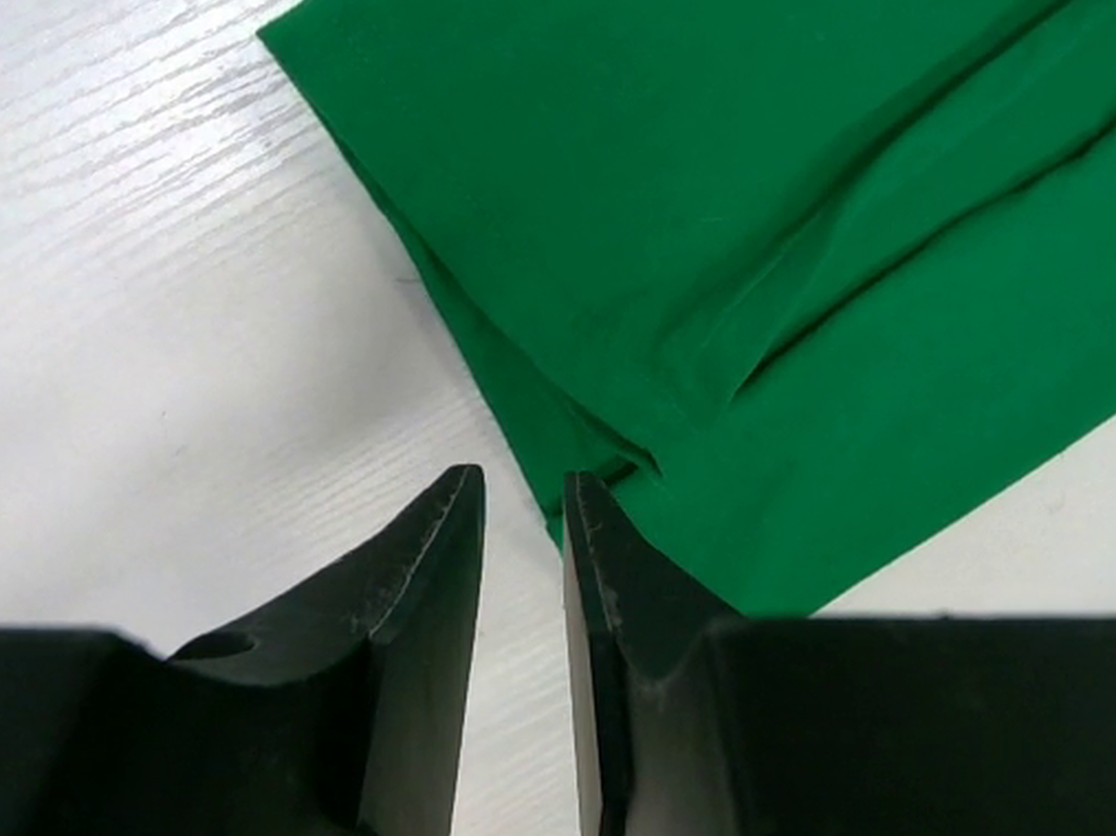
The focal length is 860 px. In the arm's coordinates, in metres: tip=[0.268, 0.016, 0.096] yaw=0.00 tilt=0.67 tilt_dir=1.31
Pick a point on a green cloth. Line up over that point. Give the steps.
Green cloth: pixel (811, 177)
Spot straight below the gripper: (474, 383)
Error right in the picture ≈ 0.089 m
Error up in the picture ≈ 0.053 m
Picture right, in the arm's axes = (cos(yaw), sin(yaw)) = (cos(0.00), sin(0.00)) = (1.000, 0.000)
Picture up, in the arm's axes = (-sin(yaw), cos(yaw)) = (0.000, 1.000)
Move = error right * picture right + error up * picture up = 0.089 * (1.000, 0.000) + 0.053 * (0.000, 1.000) = (0.089, 0.053) m
New position = tip + move = (0.268, 0.016) + (0.089, 0.053) = (0.357, 0.069) m
Distance to move = sqrt(0.089^2 + 0.053^2) = 0.104 m
Already lined up (within 0.02 m)? 0.104 >= 0.02, so no
